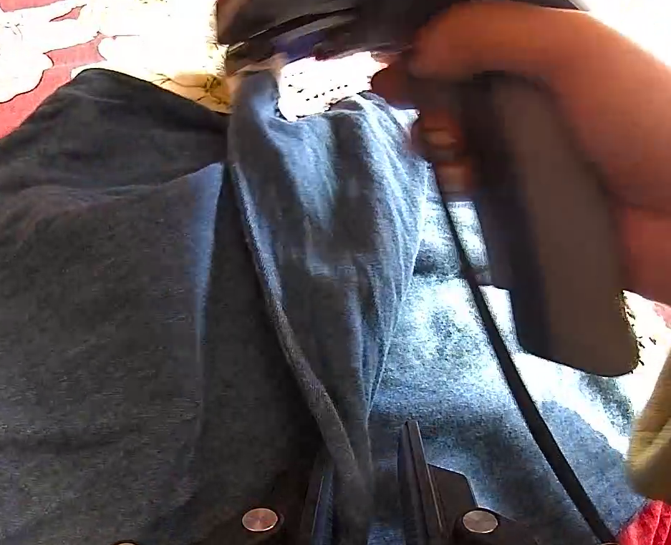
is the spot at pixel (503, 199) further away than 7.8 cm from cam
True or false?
True
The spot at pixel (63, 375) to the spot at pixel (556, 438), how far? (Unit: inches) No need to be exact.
6 in
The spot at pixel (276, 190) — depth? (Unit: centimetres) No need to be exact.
14 cm
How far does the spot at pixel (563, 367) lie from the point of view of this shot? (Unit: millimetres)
164 mm
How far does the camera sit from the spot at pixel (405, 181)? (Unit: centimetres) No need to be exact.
17 cm
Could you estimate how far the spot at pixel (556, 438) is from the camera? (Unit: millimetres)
140 mm
